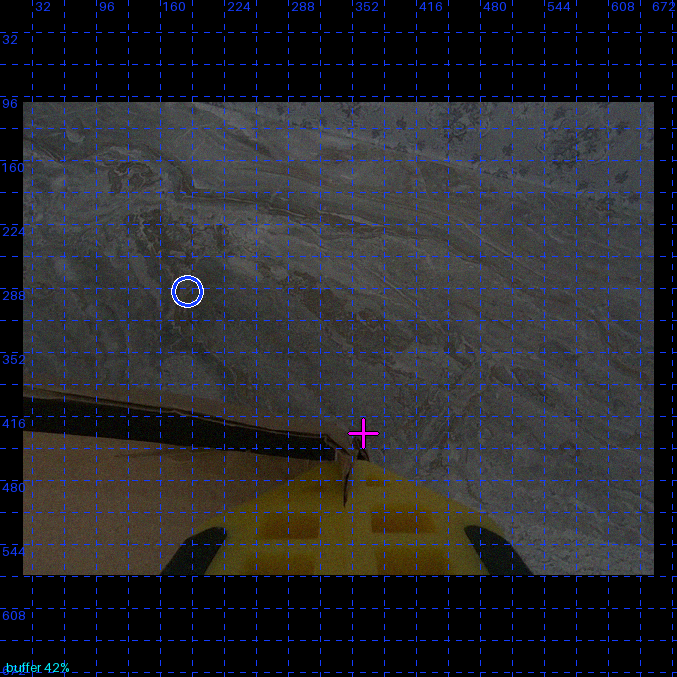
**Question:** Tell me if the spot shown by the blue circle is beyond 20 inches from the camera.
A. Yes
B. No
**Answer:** B

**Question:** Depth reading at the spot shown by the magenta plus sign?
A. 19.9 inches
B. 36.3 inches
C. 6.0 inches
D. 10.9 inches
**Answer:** D

